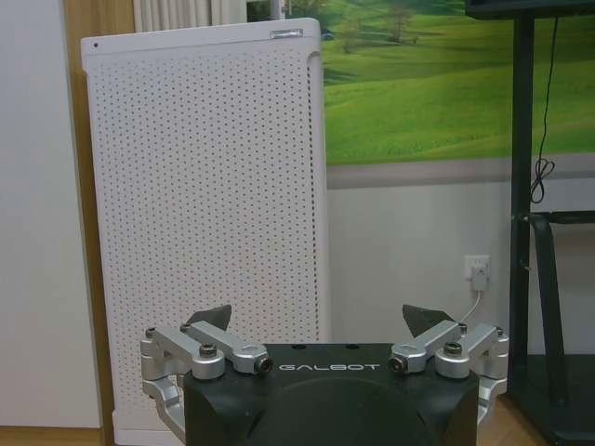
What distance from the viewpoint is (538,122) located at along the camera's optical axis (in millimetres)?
1239

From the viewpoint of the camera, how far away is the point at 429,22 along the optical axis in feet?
4.090

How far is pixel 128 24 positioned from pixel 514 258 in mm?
1448

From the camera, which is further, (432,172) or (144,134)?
(432,172)

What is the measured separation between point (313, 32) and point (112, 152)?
547 mm

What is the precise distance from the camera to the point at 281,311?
0.859m

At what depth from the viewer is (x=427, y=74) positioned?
1.265m

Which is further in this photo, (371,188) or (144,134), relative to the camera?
(371,188)

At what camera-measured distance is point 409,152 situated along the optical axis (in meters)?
1.300

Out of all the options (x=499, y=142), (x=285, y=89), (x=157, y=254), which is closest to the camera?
(x=285, y=89)

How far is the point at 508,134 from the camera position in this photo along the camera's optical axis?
1.255 meters

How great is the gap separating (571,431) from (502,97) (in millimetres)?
1014

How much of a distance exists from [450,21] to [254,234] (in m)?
1.031

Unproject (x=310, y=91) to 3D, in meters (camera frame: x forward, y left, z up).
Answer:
(0.809, -0.024, 0.307)

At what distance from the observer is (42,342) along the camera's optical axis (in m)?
0.965

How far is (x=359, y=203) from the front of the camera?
1338 millimetres

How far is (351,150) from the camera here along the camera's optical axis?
132.1 cm

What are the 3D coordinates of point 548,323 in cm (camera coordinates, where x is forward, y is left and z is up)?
(100.6, -69.3, -26.2)

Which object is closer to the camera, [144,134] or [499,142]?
[144,134]

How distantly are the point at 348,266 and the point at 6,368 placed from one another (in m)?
1.079

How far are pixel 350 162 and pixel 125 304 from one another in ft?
2.833

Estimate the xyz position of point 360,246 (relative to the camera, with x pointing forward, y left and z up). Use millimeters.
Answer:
(1355, -226, -64)

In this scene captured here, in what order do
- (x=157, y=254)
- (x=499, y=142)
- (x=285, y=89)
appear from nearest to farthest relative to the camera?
(x=285, y=89)
(x=157, y=254)
(x=499, y=142)
